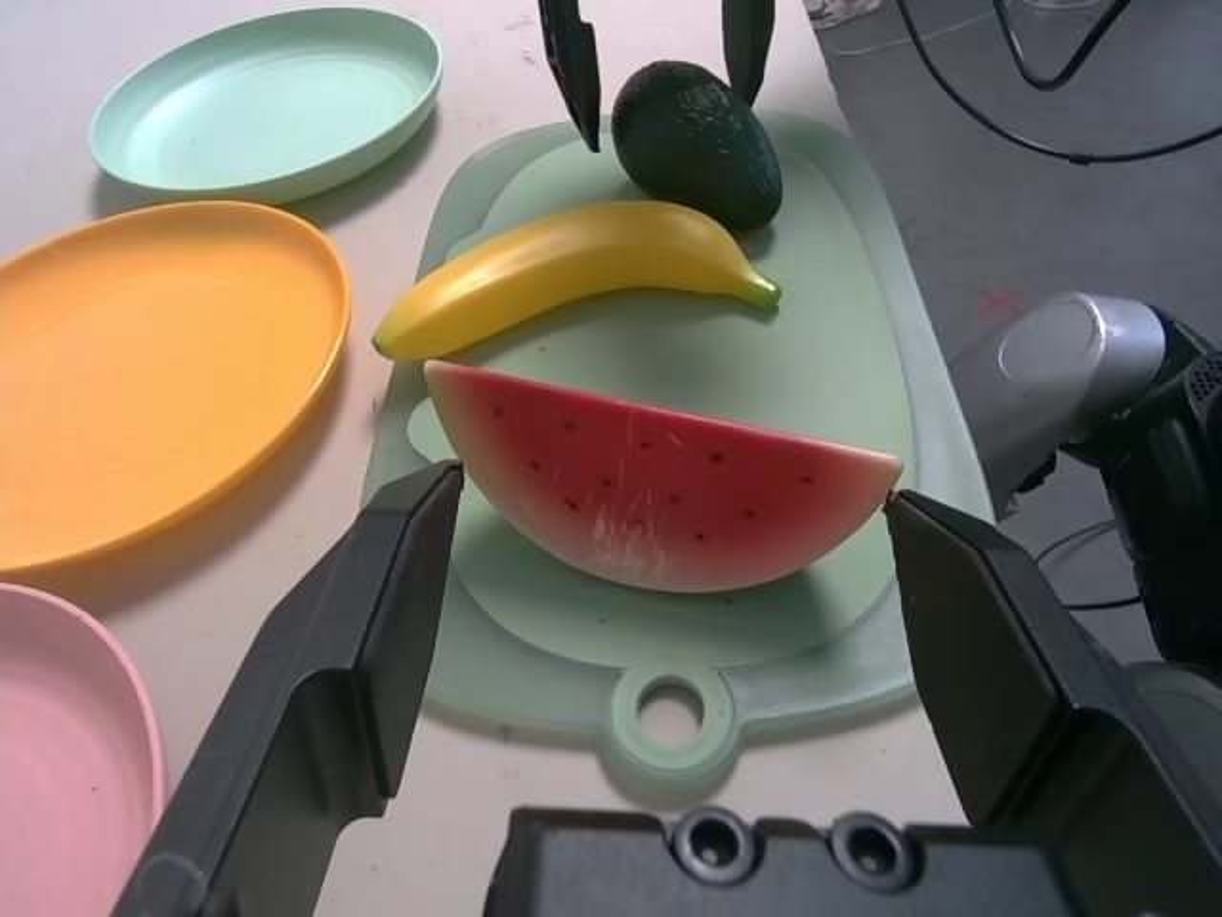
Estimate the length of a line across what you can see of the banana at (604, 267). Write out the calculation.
Physical span ~ 12.5 cm
Opposite edges: (403, 296), (739, 248)
Apparent span = sqrt((739 - 403)**2 + (296 - 248)**2) = 339 px
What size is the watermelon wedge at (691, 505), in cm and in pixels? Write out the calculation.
Physical span ~ 10.5 cm
Opposite edges: (460, 457), (847, 538)
Apparent span = sqrt((847 - 460)**2 + (538 - 457)**2) = 395 px
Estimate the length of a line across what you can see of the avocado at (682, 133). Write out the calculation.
Physical span ~ 7.4 cm
Opposite edges: (615, 106), (779, 174)
Apparent span = sqrt((779 - 615)**2 + (174 - 106)**2) = 178 px
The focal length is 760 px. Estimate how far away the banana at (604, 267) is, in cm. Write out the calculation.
Distance = focal length * physical span / apparent span = 760 * 12.5 / 339 = 28.0 cm
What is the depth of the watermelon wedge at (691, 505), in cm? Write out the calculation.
Distance = focal length * physical span / apparent span = 760 * 10.5 / 395 = 20.2 cm
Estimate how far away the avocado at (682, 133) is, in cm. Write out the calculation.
Distance = focal length * physical span / apparent span = 760 * 7.4 / 178 = 31.6 cm
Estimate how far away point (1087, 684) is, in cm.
7.8
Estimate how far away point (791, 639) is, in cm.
21.0
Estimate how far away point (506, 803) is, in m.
0.197
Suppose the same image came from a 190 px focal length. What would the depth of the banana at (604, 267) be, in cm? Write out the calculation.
Distance = focal length * physical span / apparent span = 190 * 12.5 / 339 = 7.0 cm
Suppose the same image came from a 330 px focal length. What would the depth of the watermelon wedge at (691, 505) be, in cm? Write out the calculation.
Distance = focal length * physical span / apparent span = 330 * 10.5 / 395 = 8.8 cm
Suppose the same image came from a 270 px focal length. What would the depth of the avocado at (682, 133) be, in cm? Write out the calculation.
Distance = focal length * physical span / apparent span = 270 * 7.4 / 178 = 11.2 cm
